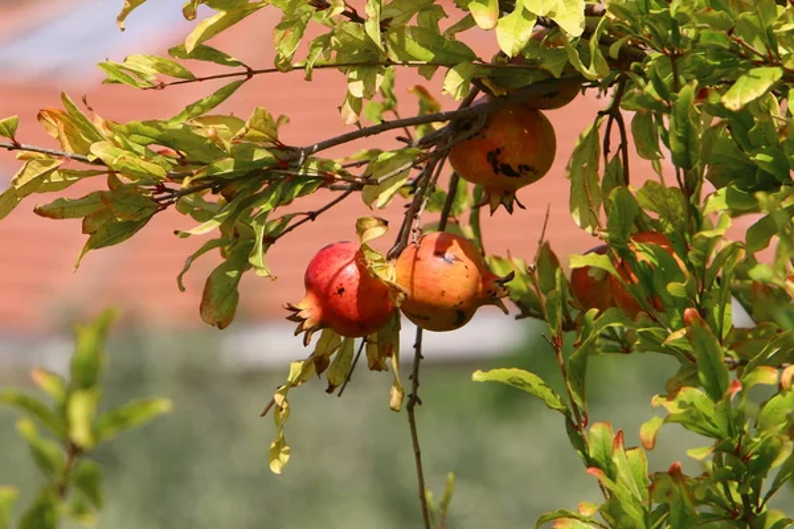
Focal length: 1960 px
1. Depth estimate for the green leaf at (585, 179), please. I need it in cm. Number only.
143.8
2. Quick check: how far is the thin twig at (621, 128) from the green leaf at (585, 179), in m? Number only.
0.054
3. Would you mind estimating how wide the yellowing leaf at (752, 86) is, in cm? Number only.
1.7
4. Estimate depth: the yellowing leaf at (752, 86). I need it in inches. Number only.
48.5
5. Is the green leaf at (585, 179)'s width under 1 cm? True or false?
False.
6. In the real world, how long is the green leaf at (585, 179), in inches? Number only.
3.0
